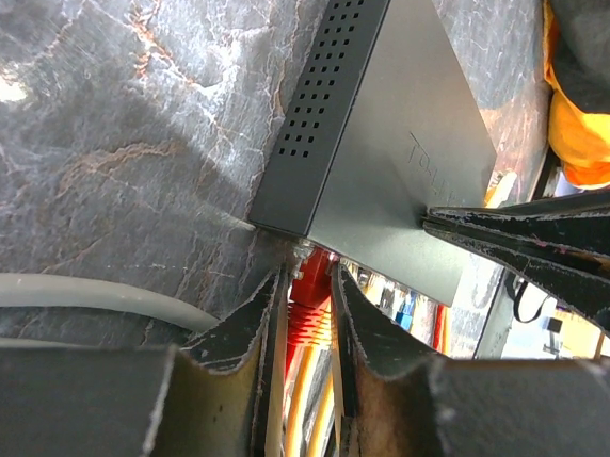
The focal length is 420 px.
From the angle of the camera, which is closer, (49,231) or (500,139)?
(49,231)

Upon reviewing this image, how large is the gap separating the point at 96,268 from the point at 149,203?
20 millimetres

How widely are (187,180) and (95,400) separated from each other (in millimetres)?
89

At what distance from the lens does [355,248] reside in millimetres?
142

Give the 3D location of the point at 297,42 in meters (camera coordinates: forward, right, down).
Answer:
(0.137, -0.003, -0.062)

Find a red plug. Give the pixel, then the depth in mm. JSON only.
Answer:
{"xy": [312, 308], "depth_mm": 144}

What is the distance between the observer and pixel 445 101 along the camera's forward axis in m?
0.177

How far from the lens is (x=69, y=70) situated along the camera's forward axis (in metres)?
0.087

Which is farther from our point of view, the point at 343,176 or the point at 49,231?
the point at 343,176

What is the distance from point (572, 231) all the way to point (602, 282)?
0.70 inches

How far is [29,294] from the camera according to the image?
8.9 centimetres

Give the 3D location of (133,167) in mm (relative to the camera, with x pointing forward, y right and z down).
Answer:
(103, -42, -15)

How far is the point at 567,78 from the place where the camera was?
1.298ft

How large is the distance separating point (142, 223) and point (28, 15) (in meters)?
0.050

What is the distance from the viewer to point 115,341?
0.360ft

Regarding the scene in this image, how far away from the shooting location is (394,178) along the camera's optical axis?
0.506ft

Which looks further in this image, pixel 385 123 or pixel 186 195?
pixel 385 123

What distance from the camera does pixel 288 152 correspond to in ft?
0.443

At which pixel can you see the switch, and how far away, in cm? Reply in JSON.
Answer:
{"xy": [392, 144], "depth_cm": 14.9}
